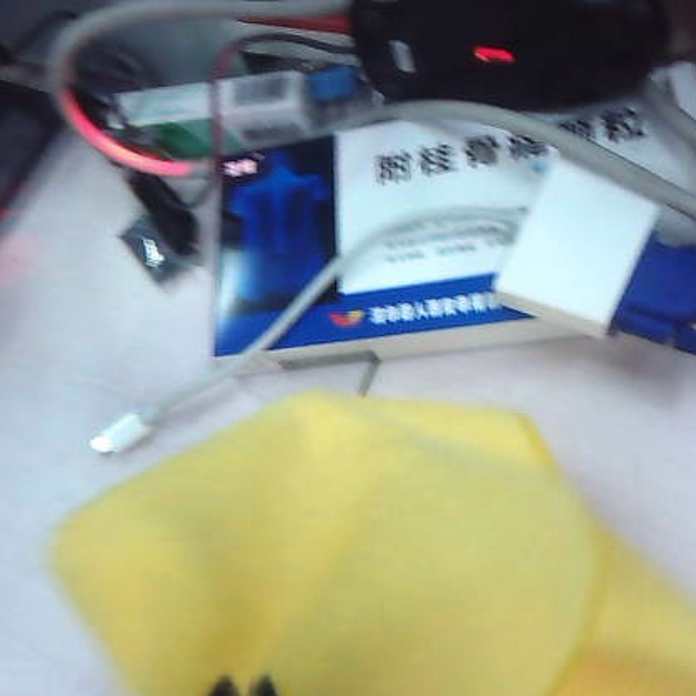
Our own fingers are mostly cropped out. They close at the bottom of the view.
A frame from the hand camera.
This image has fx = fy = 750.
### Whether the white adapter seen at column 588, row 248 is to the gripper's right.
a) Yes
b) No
a

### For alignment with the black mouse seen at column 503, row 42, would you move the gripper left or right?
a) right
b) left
a

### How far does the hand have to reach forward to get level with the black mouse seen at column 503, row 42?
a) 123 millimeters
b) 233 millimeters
b

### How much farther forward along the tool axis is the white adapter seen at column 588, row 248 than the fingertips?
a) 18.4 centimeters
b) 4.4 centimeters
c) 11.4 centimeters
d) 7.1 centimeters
a

